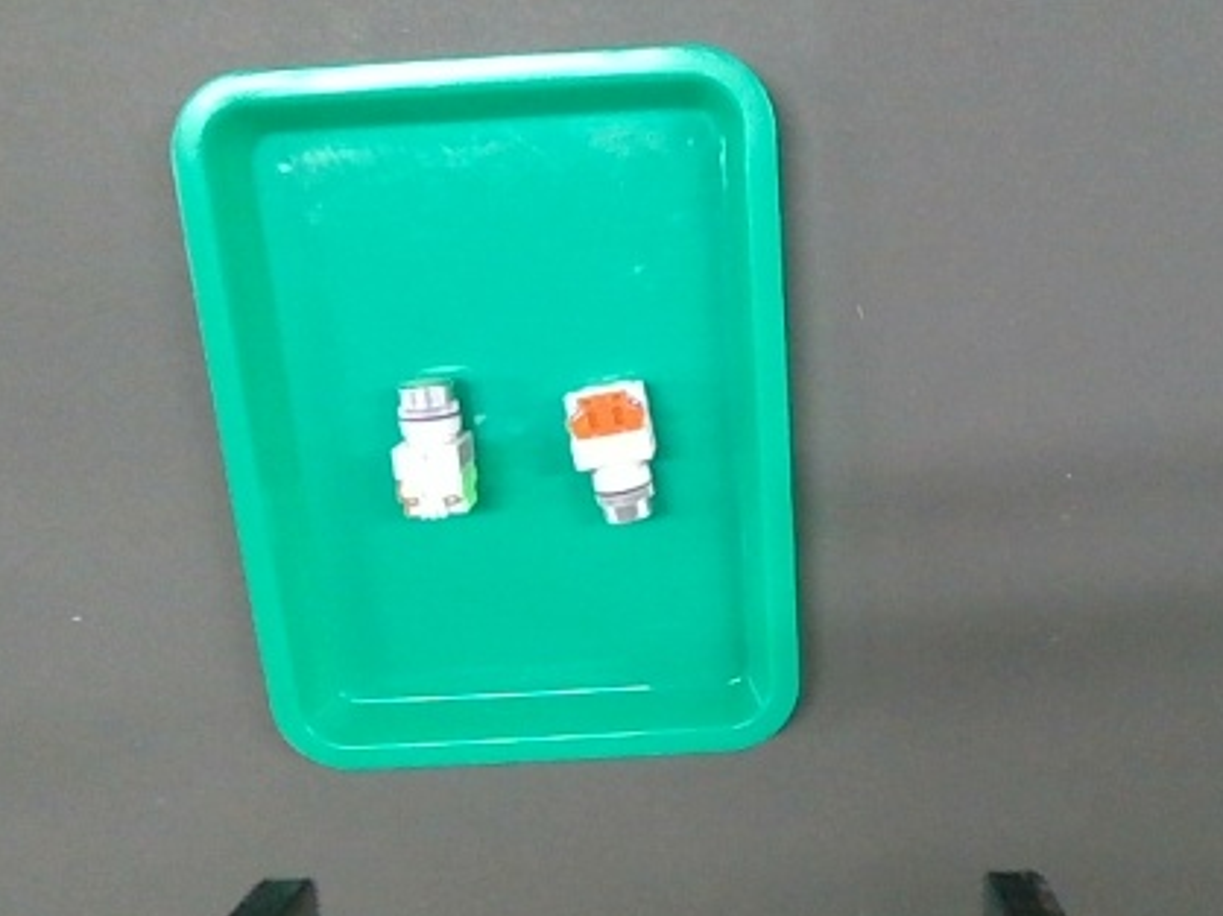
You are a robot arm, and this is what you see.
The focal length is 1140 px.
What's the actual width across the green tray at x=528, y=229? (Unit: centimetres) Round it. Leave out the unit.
26
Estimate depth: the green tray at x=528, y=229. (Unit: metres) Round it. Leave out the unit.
0.53
